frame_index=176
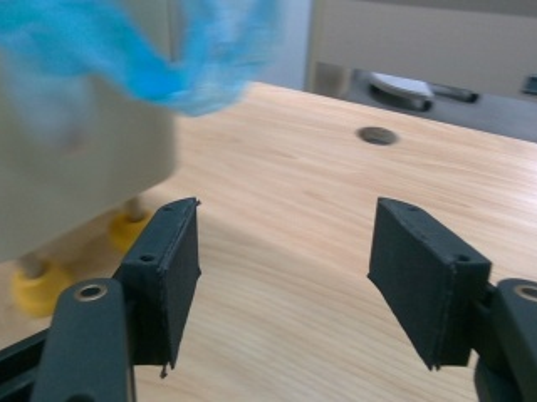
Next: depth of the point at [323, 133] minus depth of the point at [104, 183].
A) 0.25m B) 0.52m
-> A
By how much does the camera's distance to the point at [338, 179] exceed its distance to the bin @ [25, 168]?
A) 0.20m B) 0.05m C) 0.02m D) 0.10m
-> A
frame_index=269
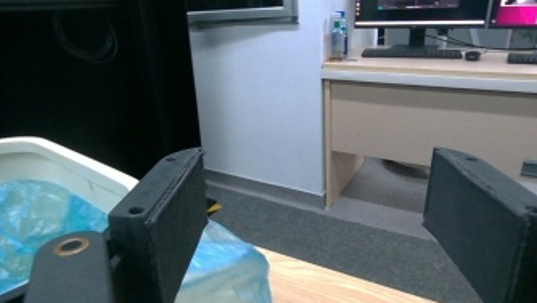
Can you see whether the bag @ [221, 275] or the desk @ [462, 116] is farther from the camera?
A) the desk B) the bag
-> A
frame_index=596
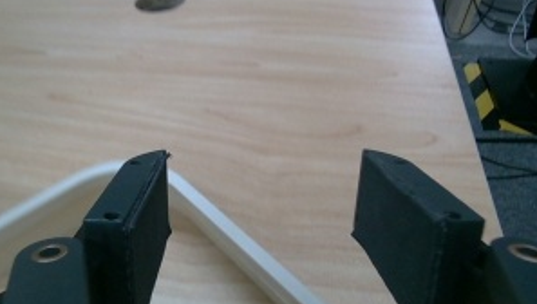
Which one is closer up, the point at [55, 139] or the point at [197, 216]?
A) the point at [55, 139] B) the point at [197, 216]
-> B
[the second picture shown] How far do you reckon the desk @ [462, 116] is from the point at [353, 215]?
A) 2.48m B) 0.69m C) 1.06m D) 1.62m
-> B
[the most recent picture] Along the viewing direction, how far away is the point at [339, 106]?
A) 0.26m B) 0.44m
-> A
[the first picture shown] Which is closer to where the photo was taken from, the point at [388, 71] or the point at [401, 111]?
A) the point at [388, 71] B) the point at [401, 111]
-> A
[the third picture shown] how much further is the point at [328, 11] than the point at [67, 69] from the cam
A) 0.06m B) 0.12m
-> A
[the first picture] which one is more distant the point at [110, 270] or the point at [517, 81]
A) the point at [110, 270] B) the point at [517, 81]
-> B
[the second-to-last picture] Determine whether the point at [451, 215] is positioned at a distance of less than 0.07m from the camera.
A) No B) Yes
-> A
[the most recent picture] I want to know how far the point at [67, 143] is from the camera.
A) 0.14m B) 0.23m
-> B
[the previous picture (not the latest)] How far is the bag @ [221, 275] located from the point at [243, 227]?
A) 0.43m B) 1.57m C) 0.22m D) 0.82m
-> B
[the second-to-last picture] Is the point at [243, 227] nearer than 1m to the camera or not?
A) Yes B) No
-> B
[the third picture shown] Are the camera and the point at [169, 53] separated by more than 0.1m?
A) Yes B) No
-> A
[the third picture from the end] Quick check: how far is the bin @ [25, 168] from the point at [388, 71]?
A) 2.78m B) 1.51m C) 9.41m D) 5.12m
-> B
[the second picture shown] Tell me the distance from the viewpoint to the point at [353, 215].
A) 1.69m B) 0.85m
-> A
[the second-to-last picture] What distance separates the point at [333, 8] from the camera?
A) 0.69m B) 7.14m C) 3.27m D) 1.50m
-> D
